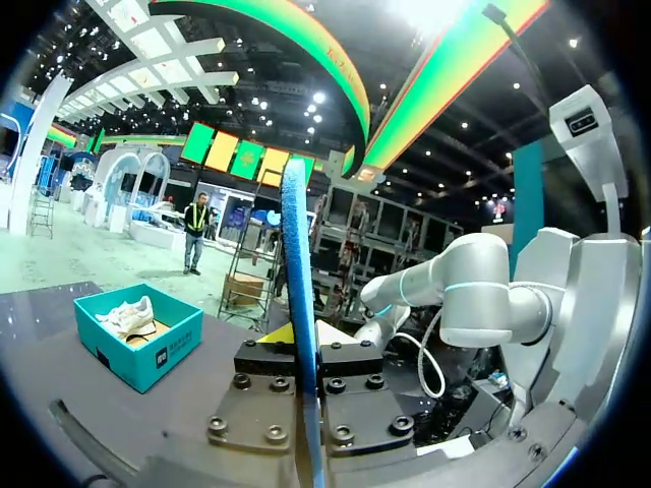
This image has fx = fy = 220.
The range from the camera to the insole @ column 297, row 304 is 0.079 m.
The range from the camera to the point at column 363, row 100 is 3.969 m.
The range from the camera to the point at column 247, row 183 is 6.488 m.
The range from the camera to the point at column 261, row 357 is 0.074 m.
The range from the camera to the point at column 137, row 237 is 3.940 m.
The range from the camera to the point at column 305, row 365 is 0.079 m.
